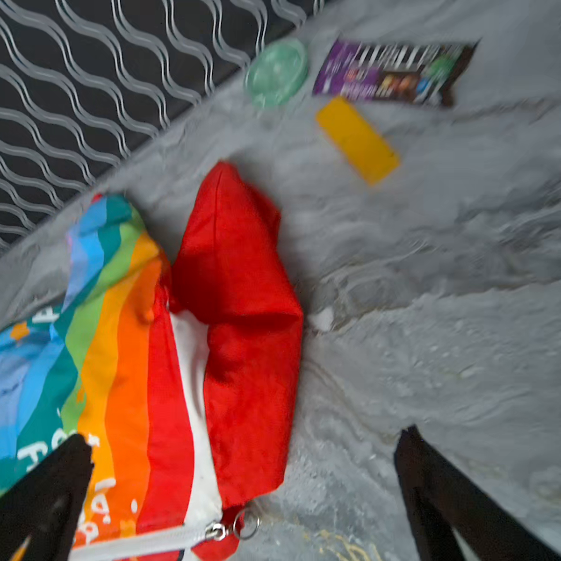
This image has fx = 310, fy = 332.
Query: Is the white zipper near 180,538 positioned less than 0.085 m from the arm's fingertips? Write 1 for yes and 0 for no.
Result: 0
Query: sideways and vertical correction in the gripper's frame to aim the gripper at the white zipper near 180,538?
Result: left: 0.043 m; down: 0.175 m
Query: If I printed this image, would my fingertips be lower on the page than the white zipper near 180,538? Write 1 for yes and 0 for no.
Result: 0
